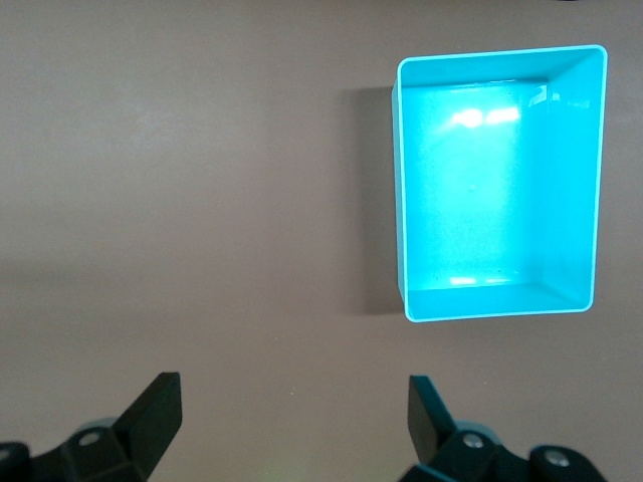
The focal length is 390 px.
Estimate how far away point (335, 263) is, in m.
0.592
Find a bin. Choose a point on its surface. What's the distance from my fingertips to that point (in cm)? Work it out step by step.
Where the fingertips would meet: pixel (298, 384), depth ≈ 16.4 cm
Bin: pixel (402, 201), depth ≈ 51.3 cm
Forward = object depth - fingertip depth = 51.3 - 16.4 = 34.9 cm
Right of the fingertips ≈ 11.4 cm
Down from the fingertips ≈ -11.4 cm
Straight-line distance = √(forward² + right² + down²) = √(34.9² + 11.4² + (-11.4)²) = 38.4 cm
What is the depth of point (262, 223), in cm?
58.2
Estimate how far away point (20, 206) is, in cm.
57.8
